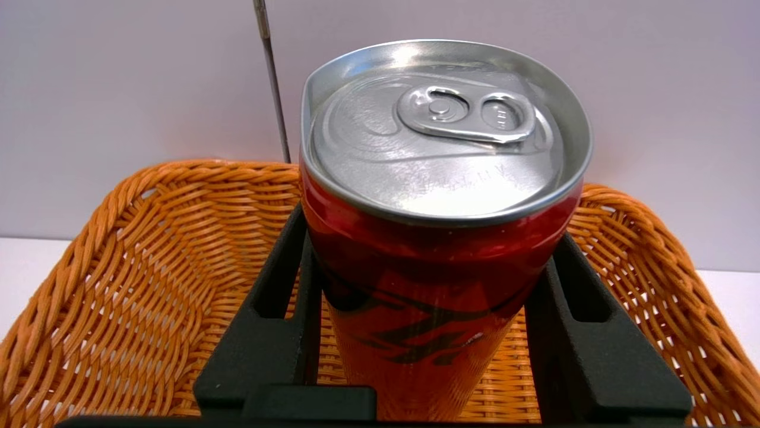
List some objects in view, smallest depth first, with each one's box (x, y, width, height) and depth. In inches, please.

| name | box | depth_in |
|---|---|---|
| thin metal rod | [253, 0, 39, 163] | 6.8 |
| orange wicker basket | [0, 160, 760, 267] | 7.7 |

